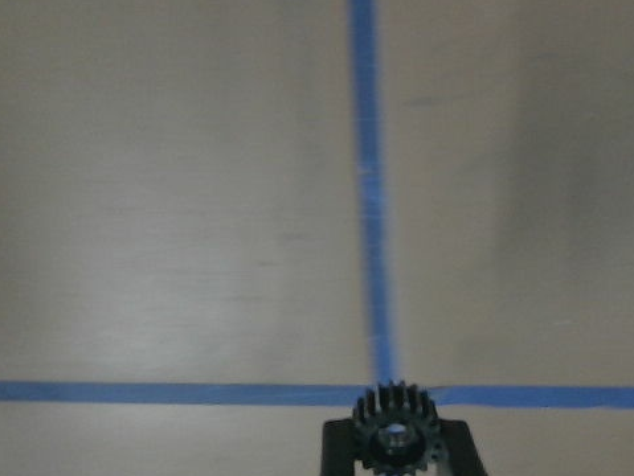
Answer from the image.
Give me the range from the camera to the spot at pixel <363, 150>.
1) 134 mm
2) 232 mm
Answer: 2
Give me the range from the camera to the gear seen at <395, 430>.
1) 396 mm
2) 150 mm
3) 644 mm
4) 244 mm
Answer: 2
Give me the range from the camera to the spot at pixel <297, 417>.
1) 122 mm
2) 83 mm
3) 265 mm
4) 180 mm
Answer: 3
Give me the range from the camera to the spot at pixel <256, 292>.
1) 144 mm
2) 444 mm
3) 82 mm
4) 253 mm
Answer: 4
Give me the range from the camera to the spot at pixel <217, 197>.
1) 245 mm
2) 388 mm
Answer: 1
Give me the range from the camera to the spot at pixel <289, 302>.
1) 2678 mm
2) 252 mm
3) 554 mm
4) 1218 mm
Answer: 2
